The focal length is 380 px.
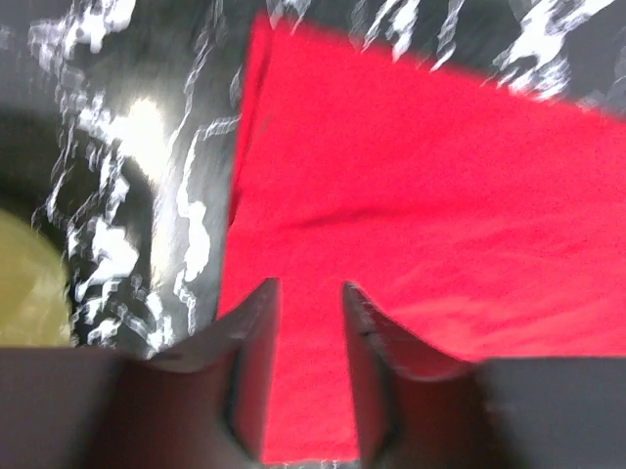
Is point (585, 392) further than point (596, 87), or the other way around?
point (596, 87)

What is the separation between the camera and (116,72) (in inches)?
8.07

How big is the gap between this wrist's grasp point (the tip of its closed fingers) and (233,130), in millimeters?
126

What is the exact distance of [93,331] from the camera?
10.68 inches

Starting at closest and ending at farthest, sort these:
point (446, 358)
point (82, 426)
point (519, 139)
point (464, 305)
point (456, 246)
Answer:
point (82, 426) < point (446, 358) < point (519, 139) < point (456, 246) < point (464, 305)

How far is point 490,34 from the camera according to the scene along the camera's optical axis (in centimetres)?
23.3

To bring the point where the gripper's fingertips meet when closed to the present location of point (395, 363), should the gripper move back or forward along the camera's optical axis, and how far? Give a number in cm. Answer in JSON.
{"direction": "back", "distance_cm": 8.1}

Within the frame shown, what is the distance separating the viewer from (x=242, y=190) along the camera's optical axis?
0.246m

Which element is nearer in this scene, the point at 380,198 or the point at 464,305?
the point at 380,198

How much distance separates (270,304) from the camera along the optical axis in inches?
4.69

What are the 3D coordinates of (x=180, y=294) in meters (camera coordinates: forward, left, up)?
(0.271, 0.096, -0.040)

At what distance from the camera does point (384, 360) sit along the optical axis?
7.2 centimetres

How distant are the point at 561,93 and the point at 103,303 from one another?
0.348 meters

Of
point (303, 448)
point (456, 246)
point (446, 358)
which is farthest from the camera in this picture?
point (303, 448)

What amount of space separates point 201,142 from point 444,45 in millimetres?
159

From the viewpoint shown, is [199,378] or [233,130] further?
[233,130]

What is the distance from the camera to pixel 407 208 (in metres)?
0.270

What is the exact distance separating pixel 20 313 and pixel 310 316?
18.3cm

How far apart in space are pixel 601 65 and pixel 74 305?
39.4cm

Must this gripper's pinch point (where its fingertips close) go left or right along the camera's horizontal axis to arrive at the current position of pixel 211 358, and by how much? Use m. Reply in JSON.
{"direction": "left", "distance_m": 0.017}

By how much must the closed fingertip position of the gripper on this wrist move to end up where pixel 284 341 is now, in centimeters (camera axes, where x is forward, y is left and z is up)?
(15.5, 2.2, -6.3)

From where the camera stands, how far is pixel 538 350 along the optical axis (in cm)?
37.3

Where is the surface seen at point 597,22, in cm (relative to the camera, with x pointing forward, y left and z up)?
(24.3, -18.2, 13.9)

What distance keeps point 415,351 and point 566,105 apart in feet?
0.868

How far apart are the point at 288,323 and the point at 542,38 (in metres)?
0.262

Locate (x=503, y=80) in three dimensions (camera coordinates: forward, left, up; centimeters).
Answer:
(24.6, -12.3, 10.3)

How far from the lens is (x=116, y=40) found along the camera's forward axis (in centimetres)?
19.9
